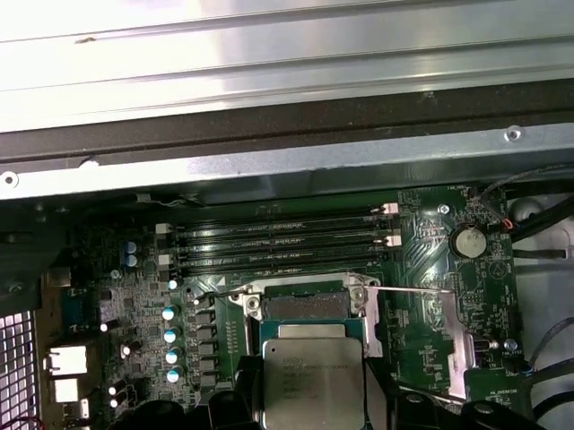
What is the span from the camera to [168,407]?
10.3 cm

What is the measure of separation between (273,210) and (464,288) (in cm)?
13.9

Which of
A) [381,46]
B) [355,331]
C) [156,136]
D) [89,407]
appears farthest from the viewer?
[381,46]

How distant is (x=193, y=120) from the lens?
96 millimetres

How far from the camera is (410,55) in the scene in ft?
0.891

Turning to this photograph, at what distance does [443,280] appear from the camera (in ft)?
0.784

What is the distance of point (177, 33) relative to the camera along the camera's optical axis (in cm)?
27.7

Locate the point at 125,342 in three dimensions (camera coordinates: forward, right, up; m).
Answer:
(0.243, -0.110, -0.084)

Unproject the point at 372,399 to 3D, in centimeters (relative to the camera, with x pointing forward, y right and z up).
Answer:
(13.1, 3.2, -6.7)

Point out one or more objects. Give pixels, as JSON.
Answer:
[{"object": "thin wire lever", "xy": [413, 289]}, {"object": "cpu cover", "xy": [458, 348]}]

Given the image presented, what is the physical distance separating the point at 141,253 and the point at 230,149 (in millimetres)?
177

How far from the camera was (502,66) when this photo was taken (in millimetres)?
269

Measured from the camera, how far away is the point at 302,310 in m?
0.238

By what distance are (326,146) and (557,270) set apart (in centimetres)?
24.7

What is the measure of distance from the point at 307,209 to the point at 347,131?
0.486 ft

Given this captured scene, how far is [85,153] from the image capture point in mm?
97

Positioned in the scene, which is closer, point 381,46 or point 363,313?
point 363,313

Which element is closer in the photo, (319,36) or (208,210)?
(208,210)
